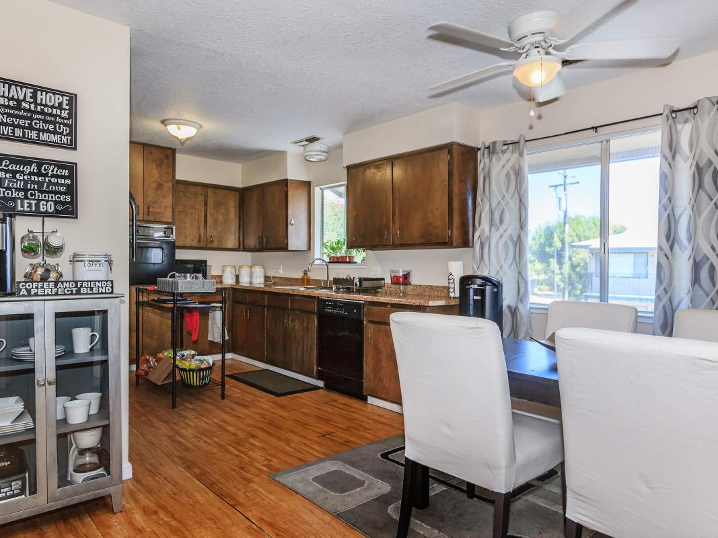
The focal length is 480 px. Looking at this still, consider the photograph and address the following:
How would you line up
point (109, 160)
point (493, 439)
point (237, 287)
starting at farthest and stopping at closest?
point (237, 287) → point (109, 160) → point (493, 439)

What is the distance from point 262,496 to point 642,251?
294cm

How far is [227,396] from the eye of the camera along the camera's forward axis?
4.30 m

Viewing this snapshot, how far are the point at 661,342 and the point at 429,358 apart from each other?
0.78m

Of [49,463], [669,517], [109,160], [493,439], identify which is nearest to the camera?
[669,517]

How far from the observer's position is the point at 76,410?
7.35 ft

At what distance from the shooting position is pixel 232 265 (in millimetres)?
6301

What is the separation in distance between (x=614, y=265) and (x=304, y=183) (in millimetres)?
3670

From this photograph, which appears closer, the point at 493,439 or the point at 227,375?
the point at 493,439

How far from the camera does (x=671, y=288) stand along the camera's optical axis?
3.07m

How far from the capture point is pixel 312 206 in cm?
599

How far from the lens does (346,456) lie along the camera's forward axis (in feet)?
9.72

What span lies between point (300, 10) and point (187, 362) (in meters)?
3.02

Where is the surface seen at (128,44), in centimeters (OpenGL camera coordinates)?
(-128, 124, -269)

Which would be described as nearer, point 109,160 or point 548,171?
point 109,160

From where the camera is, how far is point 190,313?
14.2 ft

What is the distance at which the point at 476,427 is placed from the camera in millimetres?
1738

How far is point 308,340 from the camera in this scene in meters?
4.73

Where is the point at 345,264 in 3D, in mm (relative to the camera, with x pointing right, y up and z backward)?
(-150, 49, -5443)

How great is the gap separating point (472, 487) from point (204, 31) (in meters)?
2.91

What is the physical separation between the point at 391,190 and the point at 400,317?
2.72m

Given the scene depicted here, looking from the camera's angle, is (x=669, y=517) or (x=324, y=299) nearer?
(x=669, y=517)

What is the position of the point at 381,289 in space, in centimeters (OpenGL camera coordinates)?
(22, -21, -485)
